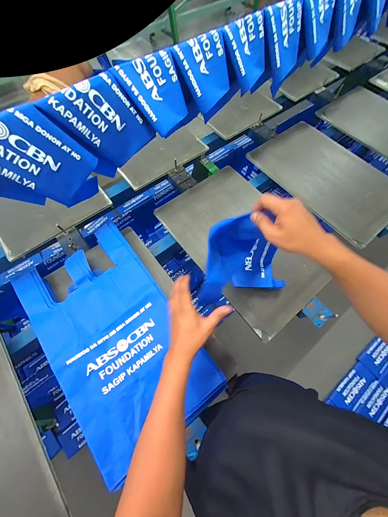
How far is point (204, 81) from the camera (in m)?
0.498
